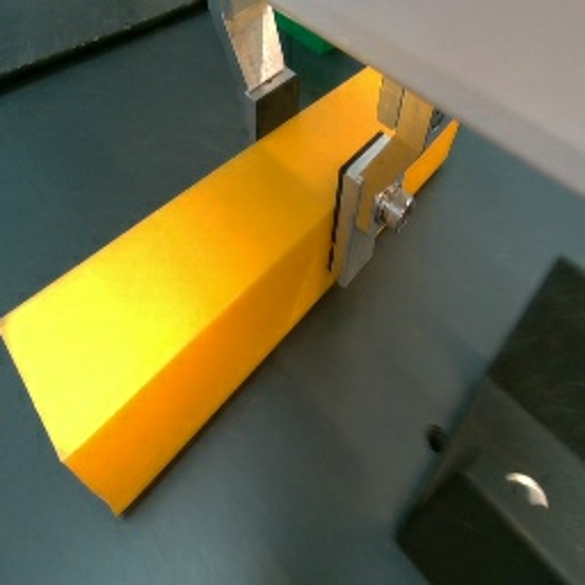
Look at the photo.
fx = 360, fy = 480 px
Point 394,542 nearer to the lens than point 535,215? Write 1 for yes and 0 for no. 1
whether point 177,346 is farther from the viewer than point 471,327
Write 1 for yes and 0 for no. 0
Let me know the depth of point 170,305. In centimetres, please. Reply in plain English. It's roughly 9.3 centimetres from the lens.
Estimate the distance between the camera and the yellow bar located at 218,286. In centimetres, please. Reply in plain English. Depth: 9.7 centimetres.
